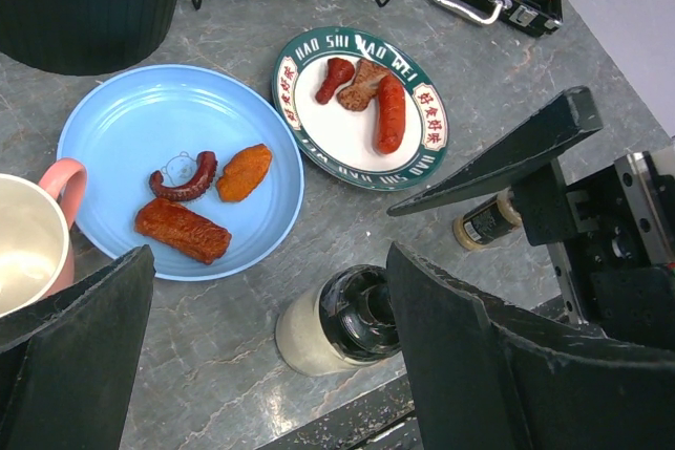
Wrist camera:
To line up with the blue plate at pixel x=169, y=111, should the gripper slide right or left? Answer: Left.
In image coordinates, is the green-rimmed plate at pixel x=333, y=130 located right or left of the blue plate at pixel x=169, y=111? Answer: Right.
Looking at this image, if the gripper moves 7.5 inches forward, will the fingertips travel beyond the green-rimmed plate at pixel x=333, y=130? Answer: No.
